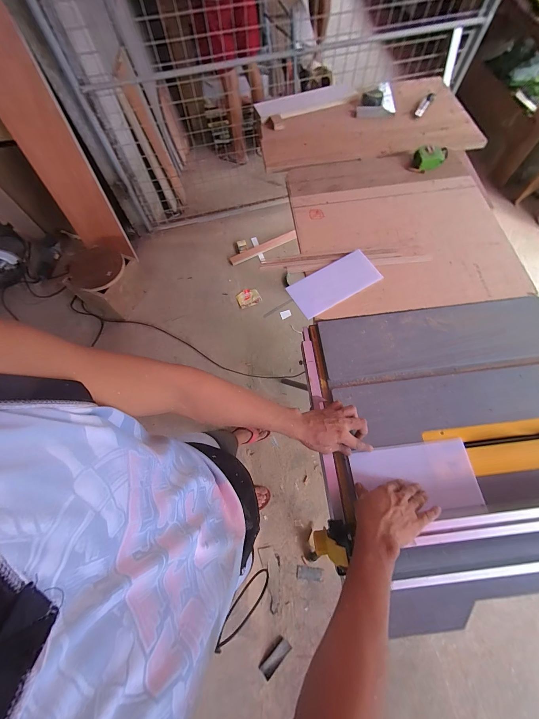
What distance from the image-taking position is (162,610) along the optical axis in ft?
0.75

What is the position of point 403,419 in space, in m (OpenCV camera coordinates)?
(0.289, 0.129, 0.588)

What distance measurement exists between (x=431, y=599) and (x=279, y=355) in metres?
1.23

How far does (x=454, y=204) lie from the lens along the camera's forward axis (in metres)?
0.81

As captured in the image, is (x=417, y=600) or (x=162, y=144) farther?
(x=162, y=144)

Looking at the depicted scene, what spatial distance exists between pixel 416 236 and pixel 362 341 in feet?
1.21

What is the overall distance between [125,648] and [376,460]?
0.50 m

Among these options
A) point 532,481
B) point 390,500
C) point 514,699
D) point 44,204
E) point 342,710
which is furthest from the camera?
point 44,204

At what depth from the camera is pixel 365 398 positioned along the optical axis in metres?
0.61

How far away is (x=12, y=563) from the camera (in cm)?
14.3

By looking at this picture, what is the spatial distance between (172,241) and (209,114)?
878mm

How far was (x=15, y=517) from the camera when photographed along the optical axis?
0.497ft

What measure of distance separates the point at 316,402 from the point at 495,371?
1.344 ft

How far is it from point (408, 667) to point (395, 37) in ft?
8.62

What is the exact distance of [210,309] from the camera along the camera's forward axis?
65.64 inches

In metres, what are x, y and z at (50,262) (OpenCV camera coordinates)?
(-1.314, -0.583, 1.640)

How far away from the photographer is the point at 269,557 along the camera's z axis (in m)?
1.24

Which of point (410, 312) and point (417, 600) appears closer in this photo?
point (417, 600)

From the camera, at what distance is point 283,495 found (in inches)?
52.15

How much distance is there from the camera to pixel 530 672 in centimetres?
107.7

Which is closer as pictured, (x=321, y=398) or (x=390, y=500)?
(x=390, y=500)

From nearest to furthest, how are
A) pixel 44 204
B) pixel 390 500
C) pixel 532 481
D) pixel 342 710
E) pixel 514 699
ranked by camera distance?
pixel 342 710 < pixel 390 500 < pixel 532 481 < pixel 514 699 < pixel 44 204

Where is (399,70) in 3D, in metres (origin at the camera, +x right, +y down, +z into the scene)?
(0.626, -1.394, 1.320)
